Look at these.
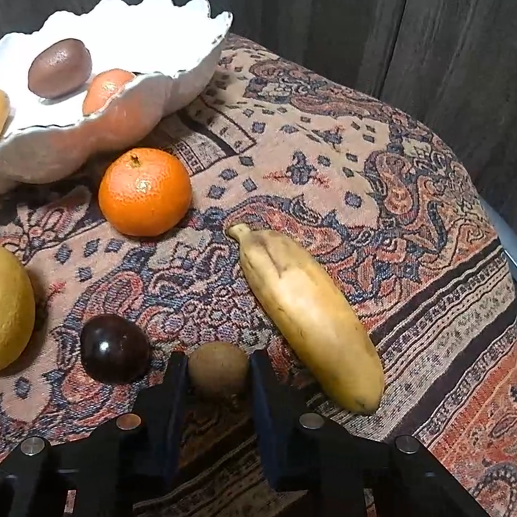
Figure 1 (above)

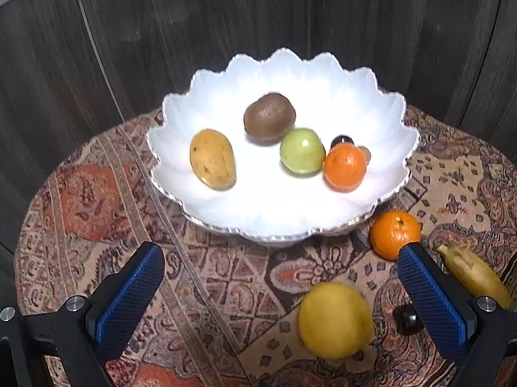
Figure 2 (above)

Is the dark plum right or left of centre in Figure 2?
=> Right
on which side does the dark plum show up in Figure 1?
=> Left
